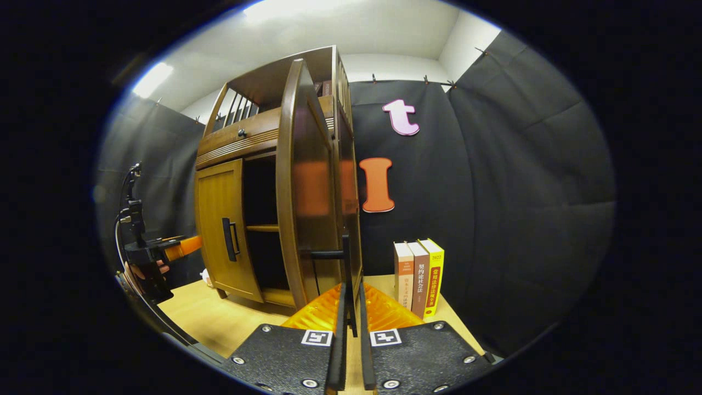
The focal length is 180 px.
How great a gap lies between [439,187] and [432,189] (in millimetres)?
45

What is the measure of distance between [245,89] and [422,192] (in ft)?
3.999

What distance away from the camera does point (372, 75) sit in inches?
39.70

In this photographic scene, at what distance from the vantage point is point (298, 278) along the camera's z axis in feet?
0.377

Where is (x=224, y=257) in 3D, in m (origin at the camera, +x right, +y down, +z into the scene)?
(-0.455, 0.225, 0.470)

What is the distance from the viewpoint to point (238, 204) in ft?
1.481

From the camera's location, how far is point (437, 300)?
0.420 meters

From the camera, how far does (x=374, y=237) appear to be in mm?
932

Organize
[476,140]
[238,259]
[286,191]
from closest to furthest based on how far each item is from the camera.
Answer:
[286,191] < [238,259] < [476,140]

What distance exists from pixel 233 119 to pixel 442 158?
3.933 ft

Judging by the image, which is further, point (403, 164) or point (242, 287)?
point (403, 164)

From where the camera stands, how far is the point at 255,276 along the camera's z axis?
0.446 meters

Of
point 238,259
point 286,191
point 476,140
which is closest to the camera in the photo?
point 286,191

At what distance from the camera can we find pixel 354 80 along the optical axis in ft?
3.316

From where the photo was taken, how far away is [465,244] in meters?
0.831

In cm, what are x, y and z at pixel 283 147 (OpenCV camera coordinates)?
(-5.1, -4.5, 11.7)

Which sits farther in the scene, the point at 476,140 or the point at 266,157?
the point at 476,140

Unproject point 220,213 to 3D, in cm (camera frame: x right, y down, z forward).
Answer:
(-44.7, 4.6, 47.0)

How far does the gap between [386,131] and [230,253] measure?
997mm

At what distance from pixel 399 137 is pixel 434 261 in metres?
0.791

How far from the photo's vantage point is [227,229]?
41.7 cm

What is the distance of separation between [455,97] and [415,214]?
3.125 feet
